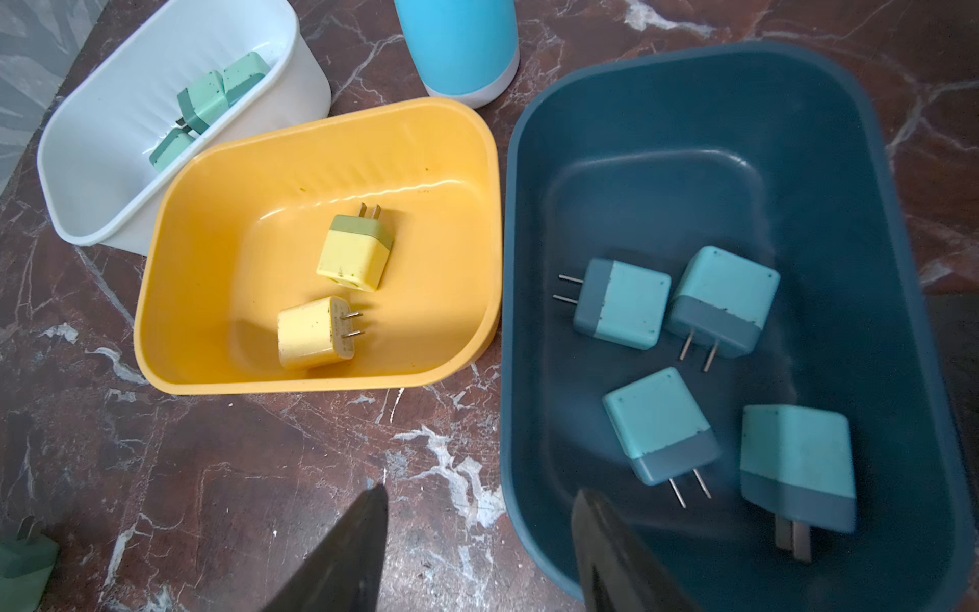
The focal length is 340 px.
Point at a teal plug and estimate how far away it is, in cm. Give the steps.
Pixel: (620, 304)
Edge pixels: (600, 338), (619, 261)
Size in pixels = √((619 − 600)² + (338 − 261)²) = 79 px
Real size ≈ 4.3 cm
Depth = focal length × real size ÷ size in pixels = 340 × 4.3 ÷ 79 = 18.5 cm
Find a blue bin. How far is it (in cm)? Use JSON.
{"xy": [671, 154], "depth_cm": 23.0}
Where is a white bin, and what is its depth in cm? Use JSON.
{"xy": [103, 187], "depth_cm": 32.3}
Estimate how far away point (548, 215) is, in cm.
24.0
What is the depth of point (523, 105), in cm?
27.3
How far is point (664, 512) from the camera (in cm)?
18.9
